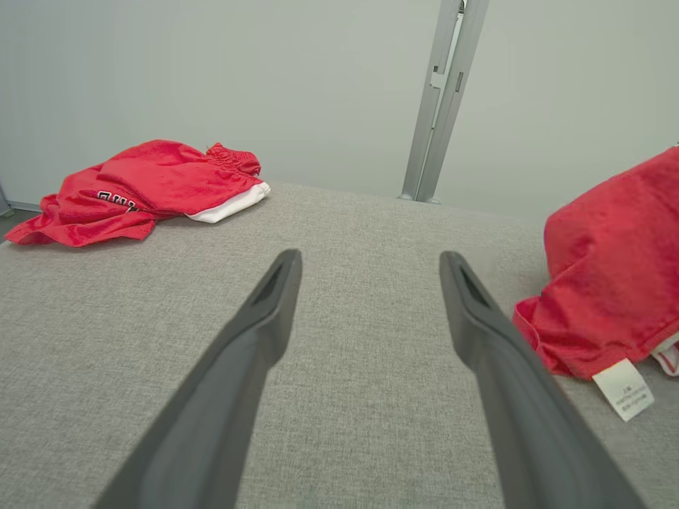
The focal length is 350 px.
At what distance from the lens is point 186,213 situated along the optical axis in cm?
32.0

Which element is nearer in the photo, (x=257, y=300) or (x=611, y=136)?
(x=257, y=300)

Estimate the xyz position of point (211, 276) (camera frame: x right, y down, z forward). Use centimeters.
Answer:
(-9.9, 1.7, 27.5)

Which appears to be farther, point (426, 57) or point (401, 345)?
point (426, 57)

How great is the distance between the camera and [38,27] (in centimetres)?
64.0

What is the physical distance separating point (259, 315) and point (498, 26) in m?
0.702

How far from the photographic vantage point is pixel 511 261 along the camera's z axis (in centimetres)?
33.1

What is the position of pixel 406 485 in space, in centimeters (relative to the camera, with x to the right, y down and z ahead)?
(3.3, 11.4, 17.0)

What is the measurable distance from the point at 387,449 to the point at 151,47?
2.547ft

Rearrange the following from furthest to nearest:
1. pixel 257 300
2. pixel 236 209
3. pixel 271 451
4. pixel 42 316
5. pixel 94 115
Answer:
1. pixel 94 115
2. pixel 236 209
3. pixel 42 316
4. pixel 271 451
5. pixel 257 300

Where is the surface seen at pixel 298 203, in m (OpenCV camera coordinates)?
(-0.046, -0.059, 0.396)

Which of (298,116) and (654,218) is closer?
(654,218)

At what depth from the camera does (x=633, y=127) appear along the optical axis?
62.5 cm

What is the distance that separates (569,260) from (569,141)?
57.0cm

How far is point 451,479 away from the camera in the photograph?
0.173 m

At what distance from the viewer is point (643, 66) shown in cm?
56.5

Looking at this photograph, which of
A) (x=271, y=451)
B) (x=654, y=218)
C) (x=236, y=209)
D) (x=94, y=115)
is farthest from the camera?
(x=94, y=115)

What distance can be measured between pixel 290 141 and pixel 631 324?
652 mm

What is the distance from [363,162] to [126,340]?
0.593 m

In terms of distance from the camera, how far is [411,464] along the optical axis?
0.177 m

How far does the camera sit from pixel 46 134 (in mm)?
764

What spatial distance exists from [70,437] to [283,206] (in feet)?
0.869

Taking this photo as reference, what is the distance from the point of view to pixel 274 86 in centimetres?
66.3
